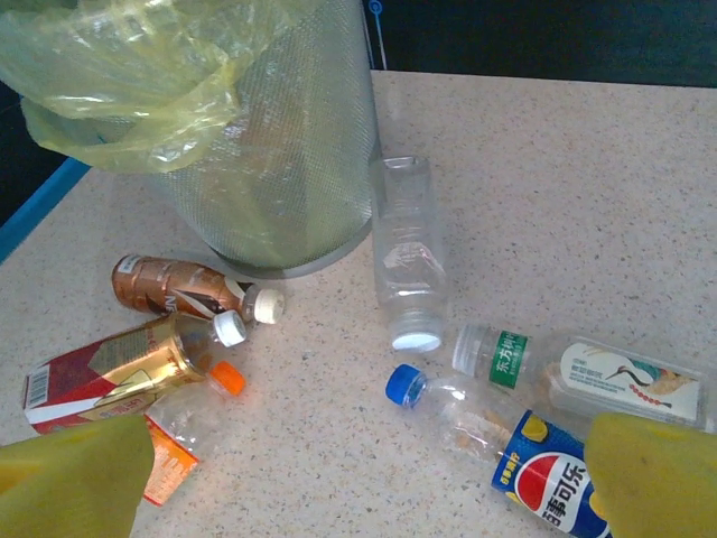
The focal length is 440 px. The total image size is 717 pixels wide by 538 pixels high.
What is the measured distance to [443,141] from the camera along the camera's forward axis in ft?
1.672

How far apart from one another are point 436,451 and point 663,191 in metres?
0.323

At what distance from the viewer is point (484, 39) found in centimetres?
52.4

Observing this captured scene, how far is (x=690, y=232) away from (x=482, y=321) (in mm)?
200

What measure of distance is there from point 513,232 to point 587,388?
0.183 meters

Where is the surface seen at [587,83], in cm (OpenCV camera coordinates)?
(26.8, -22.4, 51.2)

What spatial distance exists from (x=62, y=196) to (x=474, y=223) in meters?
0.578

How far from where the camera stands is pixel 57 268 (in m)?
0.535

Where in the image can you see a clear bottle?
(409,252)

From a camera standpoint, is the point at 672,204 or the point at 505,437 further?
the point at 672,204

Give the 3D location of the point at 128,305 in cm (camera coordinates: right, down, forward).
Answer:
(-22.4, 3.1, 42.2)

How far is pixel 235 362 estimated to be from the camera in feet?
1.339

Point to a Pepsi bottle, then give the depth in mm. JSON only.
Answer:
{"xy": [493, 437], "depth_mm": 282}

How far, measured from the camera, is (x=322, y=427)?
358 millimetres

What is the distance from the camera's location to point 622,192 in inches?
16.52

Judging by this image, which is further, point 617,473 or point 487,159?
point 487,159

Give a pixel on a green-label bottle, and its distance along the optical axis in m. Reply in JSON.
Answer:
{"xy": [583, 376], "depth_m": 0.281}

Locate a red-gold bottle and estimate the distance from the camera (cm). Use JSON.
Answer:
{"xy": [112, 370], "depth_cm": 35.5}

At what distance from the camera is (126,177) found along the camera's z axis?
60.8 cm

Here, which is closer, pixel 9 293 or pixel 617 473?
pixel 617 473

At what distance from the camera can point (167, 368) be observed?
1.178 feet

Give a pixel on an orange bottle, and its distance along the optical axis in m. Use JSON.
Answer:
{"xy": [191, 432], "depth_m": 0.339}

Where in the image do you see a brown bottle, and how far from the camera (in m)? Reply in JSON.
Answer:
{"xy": [185, 288], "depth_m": 0.403}
